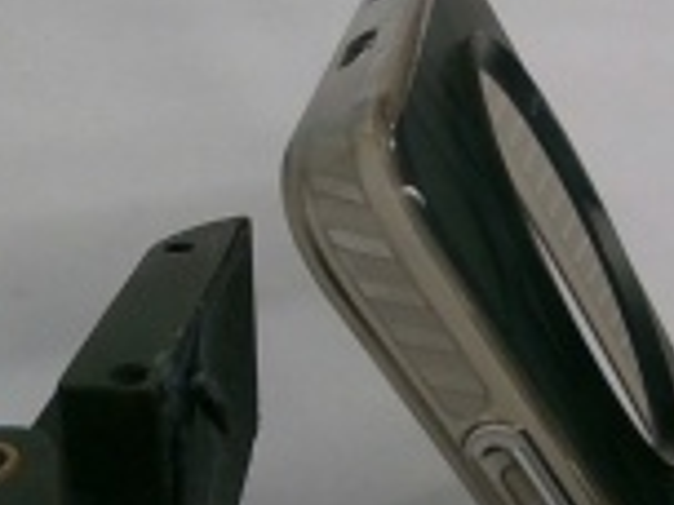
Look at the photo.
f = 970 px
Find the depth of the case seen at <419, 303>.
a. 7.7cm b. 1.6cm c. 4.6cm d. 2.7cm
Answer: a
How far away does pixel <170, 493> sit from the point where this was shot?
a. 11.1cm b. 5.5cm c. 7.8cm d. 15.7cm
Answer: c
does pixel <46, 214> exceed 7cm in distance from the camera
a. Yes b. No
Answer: a
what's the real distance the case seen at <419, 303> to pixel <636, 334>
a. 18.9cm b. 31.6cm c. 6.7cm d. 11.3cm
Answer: c
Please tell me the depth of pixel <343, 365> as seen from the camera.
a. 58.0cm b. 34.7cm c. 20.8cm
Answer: c
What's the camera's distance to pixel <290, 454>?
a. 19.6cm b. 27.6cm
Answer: a
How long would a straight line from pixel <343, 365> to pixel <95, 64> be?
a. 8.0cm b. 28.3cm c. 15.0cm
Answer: a
